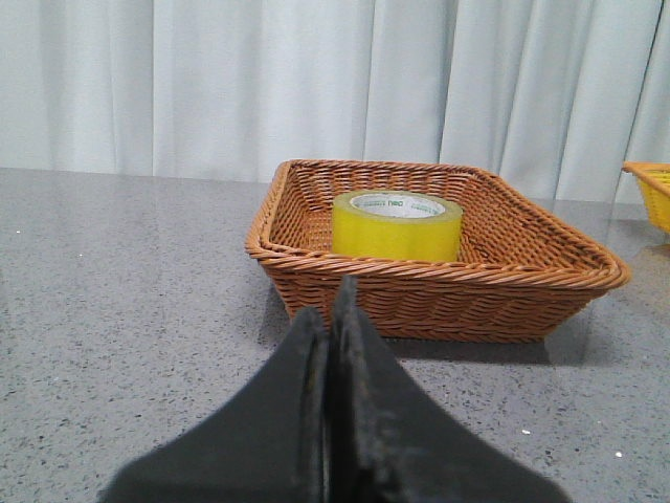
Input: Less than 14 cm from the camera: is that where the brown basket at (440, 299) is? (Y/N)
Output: N
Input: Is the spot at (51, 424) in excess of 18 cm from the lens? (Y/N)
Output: Y
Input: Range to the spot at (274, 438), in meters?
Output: ~0.063 m
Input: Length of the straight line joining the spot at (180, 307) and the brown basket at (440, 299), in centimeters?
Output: ~18.8 cm
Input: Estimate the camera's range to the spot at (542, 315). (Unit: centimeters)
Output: ~32.7 cm
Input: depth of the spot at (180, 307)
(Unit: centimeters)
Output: ~37.5 cm
